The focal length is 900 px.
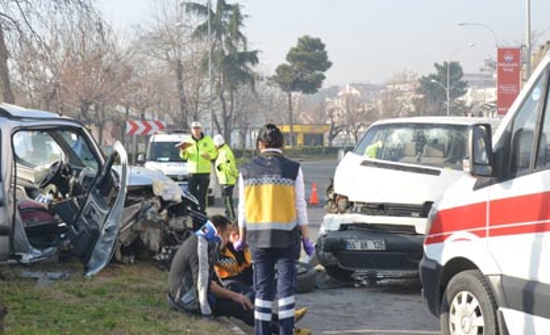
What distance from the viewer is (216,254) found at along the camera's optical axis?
7869 mm

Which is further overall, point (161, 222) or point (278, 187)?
point (161, 222)

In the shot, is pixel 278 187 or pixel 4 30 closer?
pixel 278 187

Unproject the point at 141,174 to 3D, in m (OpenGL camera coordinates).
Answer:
(-1.68, -0.08, -11.30)

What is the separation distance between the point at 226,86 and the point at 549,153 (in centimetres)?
5326

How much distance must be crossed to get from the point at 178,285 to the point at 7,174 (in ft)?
9.60

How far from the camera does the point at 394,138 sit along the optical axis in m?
11.0

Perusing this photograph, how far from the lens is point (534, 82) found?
6148mm

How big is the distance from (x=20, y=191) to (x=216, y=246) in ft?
15.3

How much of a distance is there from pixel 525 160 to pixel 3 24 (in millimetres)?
19233

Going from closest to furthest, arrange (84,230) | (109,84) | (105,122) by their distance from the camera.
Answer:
1. (84,230)
2. (109,84)
3. (105,122)

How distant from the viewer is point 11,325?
22.7 feet

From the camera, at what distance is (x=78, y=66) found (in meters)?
39.6

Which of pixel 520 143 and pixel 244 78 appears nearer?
pixel 520 143

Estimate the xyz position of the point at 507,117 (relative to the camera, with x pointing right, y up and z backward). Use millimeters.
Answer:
(1633, 351, -6344)

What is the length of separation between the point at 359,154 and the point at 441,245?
4177mm

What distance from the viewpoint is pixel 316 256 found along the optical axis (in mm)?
11413

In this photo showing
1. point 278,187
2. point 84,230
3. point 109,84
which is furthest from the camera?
point 109,84

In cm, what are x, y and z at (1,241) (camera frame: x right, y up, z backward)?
(-297, -80, -976)

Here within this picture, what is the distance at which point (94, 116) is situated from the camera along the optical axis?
4665 cm

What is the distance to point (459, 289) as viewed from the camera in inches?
258

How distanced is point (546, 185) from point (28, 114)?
6.71 m

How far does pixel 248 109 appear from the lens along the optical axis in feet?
237
